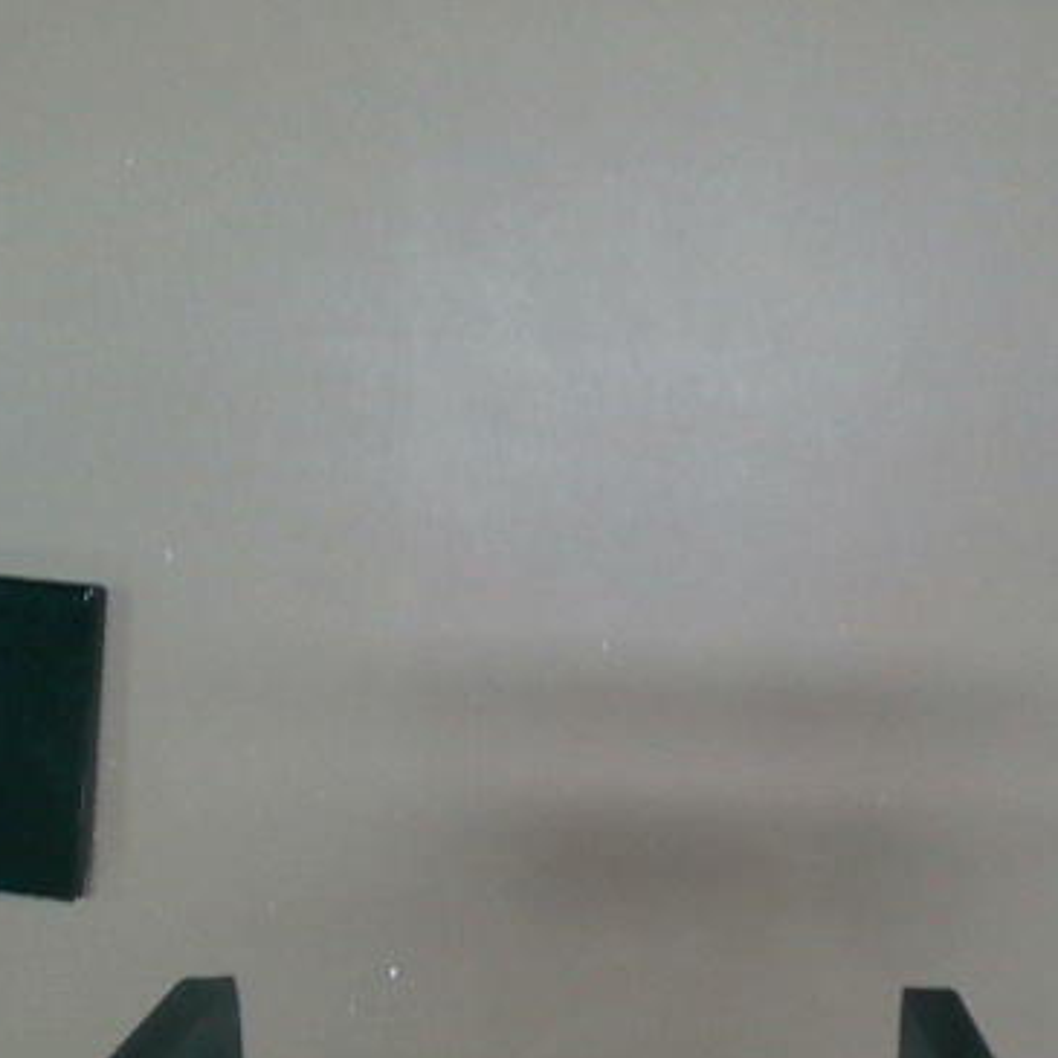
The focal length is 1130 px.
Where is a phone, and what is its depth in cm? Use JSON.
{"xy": [18, 731], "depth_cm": 54.5}
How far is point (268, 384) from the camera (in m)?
0.535
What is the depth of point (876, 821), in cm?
55.4
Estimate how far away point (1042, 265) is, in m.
0.527
